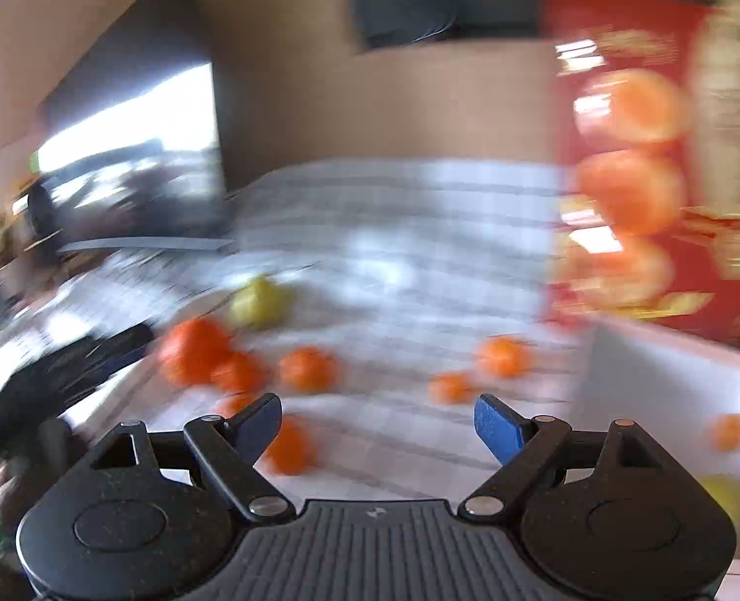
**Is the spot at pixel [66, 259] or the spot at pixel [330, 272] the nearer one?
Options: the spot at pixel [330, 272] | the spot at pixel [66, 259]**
the spot at pixel [330, 272]

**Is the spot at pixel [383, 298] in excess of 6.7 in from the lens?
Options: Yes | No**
Yes

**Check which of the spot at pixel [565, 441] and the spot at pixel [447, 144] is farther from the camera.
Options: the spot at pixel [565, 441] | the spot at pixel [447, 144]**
the spot at pixel [447, 144]

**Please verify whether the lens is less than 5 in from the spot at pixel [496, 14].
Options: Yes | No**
No

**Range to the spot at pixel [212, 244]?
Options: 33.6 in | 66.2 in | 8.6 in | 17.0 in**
17.0 in

